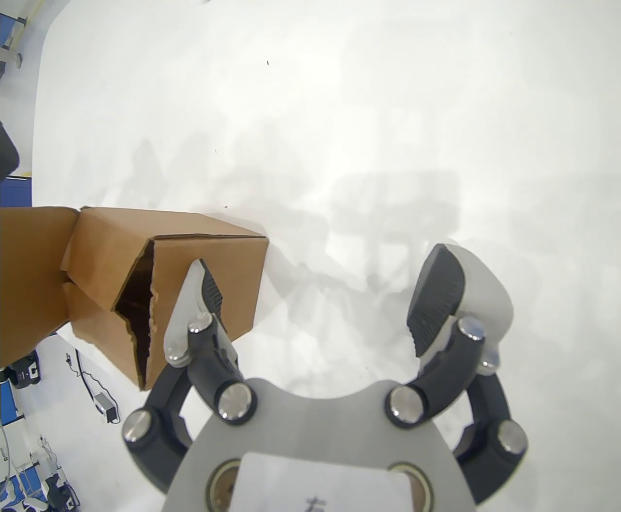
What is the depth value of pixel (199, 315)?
Its depth is about 8.5 cm.
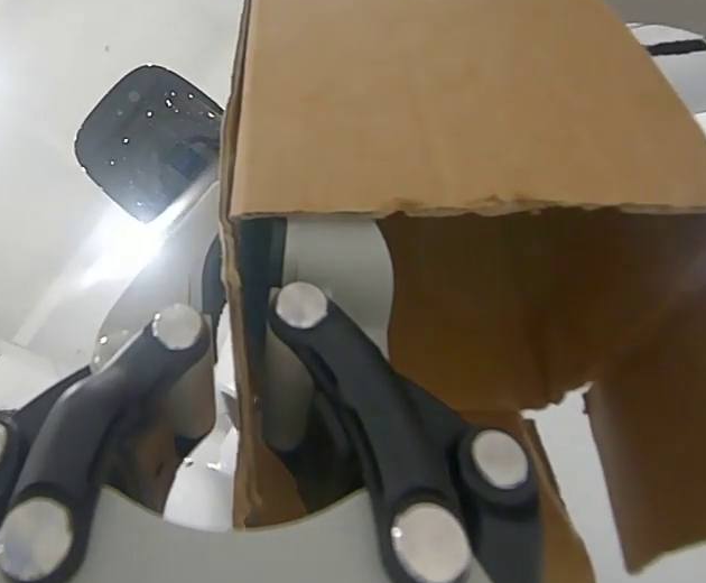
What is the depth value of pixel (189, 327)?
Its depth is about 8.6 cm.
